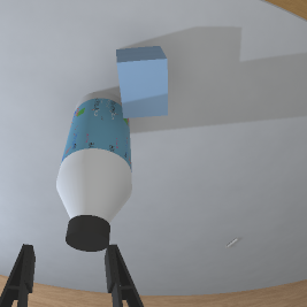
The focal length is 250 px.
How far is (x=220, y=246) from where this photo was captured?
0.520 meters

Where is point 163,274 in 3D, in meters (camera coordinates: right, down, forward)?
(0.045, 0.315, 0.606)

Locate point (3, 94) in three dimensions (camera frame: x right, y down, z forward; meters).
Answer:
(-0.163, -0.067, 0.232)

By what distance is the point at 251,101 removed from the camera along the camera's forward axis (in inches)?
10.96

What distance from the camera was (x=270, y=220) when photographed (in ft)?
1.542

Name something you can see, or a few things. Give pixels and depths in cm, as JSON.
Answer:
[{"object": "block", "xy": [143, 82], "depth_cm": 20.8}, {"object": "bottle", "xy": [96, 170], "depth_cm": 16.8}]

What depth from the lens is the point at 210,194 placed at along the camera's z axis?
1.265 ft

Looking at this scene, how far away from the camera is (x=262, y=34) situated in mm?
225

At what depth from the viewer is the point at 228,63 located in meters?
0.244

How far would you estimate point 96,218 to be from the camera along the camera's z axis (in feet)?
0.504

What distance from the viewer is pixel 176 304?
747mm
